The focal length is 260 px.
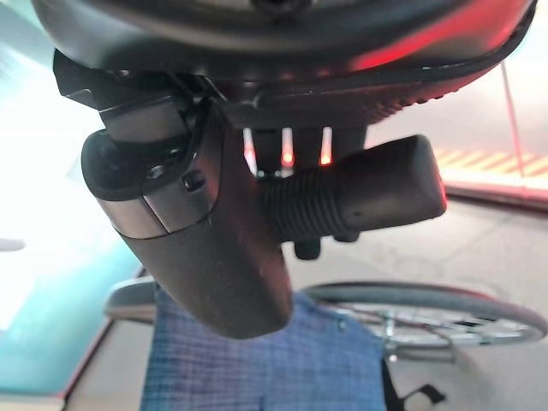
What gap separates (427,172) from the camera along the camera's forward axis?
3.08 inches

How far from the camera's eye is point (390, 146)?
0.08 metres

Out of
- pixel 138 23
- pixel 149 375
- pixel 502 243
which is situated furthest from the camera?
pixel 502 243

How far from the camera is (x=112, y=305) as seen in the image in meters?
0.19

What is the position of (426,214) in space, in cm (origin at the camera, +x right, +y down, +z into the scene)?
(4.8, 0.0, 8.2)

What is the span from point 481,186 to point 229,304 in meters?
0.92

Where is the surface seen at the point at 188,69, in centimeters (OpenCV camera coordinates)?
(-1.5, -2.6, 4.6)

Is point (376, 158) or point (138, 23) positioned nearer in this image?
point (138, 23)

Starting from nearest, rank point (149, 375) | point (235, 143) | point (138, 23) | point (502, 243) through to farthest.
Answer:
1. point (138, 23)
2. point (235, 143)
3. point (149, 375)
4. point (502, 243)

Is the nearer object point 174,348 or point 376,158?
point 376,158

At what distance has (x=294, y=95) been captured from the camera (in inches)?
2.20

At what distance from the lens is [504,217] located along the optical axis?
2.276 ft

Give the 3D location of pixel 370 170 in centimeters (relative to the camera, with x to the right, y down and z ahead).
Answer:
(3.0, -1.3, 8.2)

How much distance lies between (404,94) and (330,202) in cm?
3.6

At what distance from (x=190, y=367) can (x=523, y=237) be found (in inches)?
32.95

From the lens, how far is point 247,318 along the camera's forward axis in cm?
8.7

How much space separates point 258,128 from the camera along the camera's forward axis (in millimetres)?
72

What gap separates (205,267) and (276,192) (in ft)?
0.11

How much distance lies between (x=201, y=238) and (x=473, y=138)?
1.00 metres

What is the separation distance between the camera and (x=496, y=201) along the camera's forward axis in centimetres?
72.3

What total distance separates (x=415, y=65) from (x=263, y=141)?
0.07 meters

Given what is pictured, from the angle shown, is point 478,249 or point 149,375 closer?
point 149,375

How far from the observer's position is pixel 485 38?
0.158 ft
